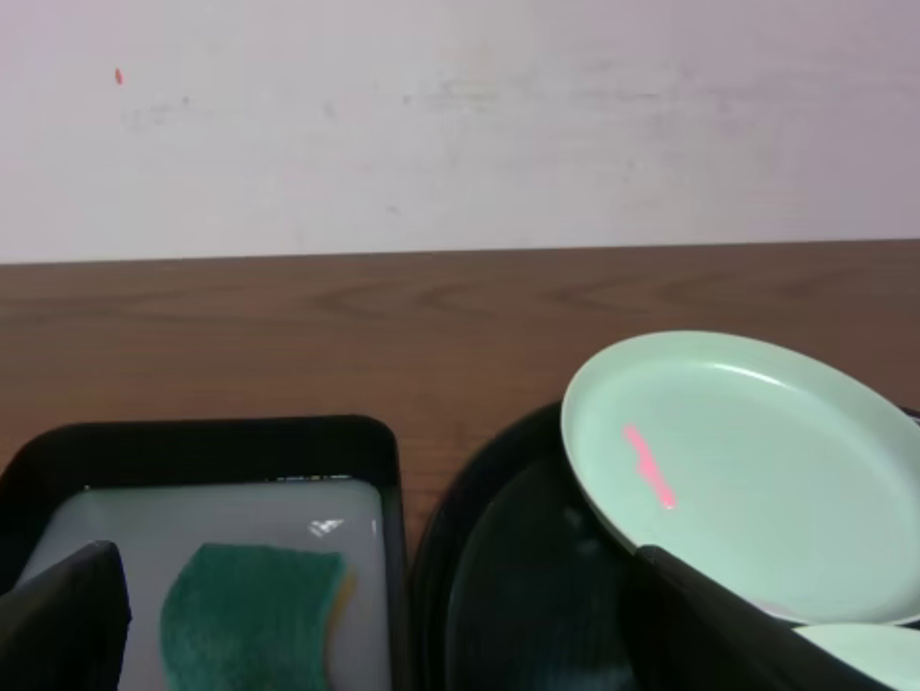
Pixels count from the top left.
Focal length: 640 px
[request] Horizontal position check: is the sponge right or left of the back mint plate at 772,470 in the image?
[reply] left
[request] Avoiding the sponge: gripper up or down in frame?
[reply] up
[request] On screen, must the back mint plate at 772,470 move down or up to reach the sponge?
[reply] down
